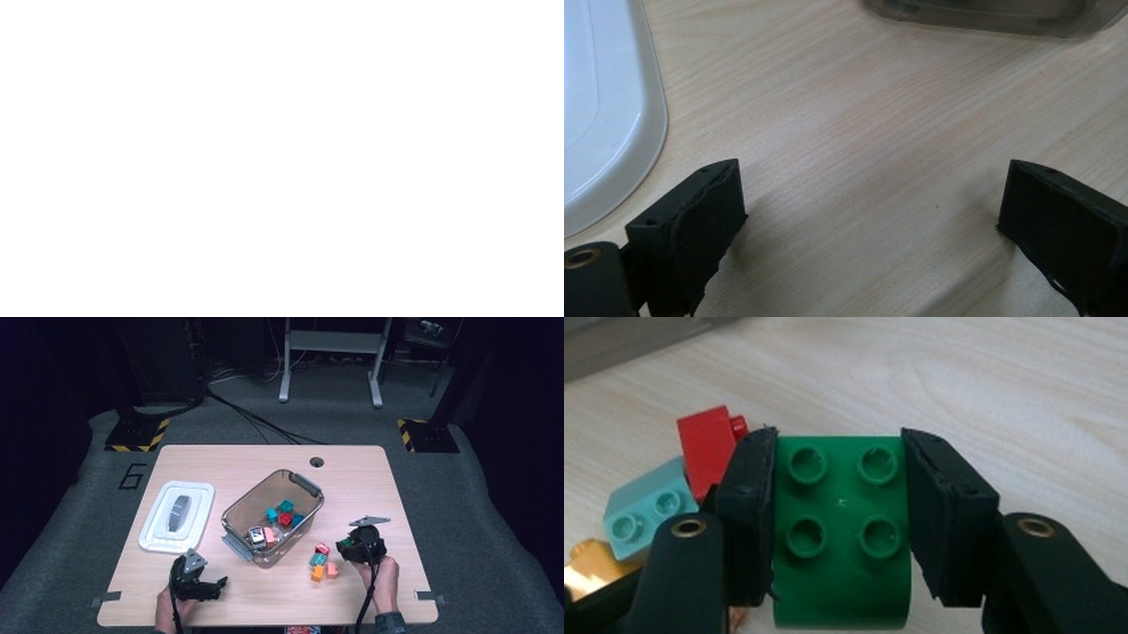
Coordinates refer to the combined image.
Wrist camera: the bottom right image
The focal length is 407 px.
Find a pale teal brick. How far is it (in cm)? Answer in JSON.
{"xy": [645, 511], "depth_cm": 13.9}
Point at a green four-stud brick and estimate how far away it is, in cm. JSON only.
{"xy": [839, 534], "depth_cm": 9.0}
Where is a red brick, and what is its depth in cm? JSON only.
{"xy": [710, 443], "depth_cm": 14.5}
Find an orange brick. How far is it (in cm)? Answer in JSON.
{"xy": [589, 571], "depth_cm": 13.2}
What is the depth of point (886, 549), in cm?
8.9
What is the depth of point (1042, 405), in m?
0.17
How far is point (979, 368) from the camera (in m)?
0.18
